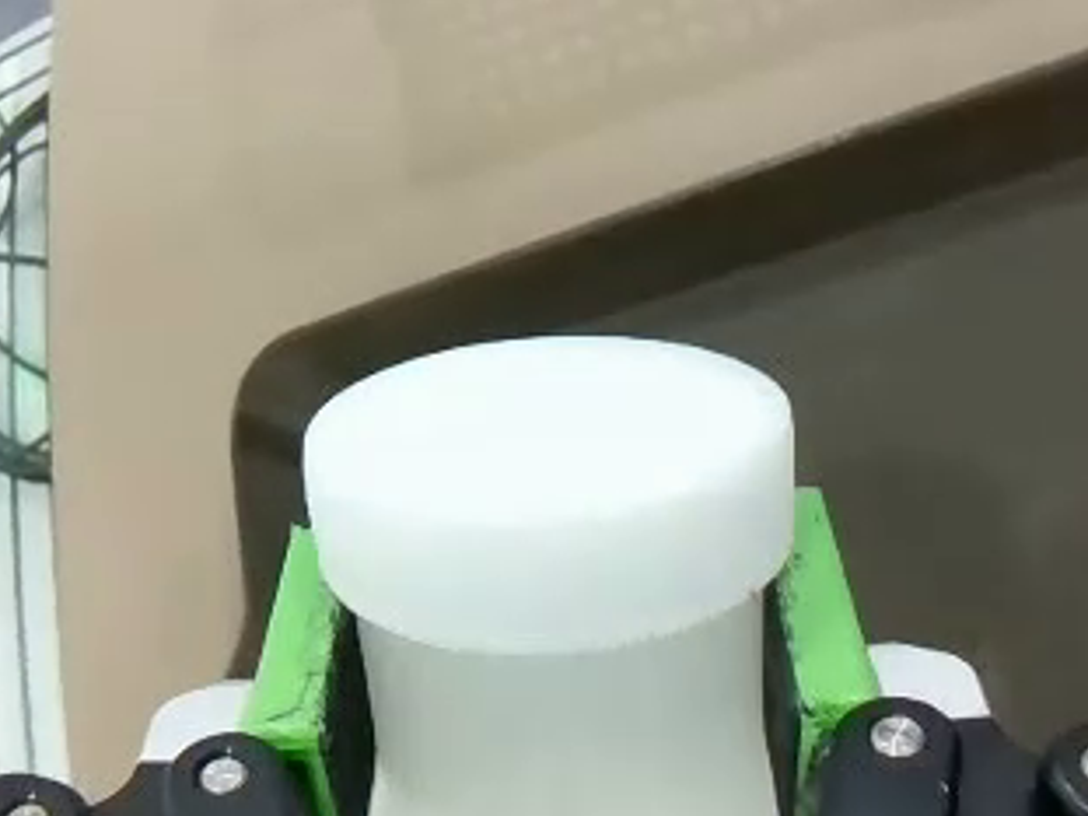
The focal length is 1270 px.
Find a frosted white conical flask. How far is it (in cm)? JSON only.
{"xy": [554, 516], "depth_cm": 11.0}
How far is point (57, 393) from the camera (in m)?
0.470
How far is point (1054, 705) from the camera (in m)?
0.300
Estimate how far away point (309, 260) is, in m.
0.440
